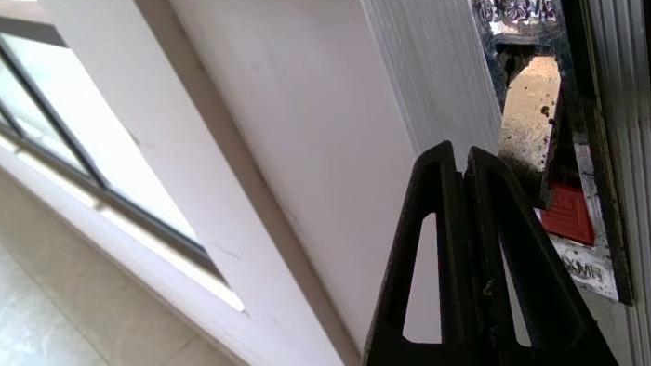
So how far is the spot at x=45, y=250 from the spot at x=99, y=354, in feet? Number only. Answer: 3.1
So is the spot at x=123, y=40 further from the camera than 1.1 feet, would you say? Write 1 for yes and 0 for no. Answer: 1
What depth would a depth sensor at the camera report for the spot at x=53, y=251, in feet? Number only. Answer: 10.2
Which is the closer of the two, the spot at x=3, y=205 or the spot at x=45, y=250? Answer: spot at x=45, y=250
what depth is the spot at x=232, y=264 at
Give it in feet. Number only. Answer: 4.1
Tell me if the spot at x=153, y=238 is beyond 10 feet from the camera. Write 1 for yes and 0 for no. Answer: 0
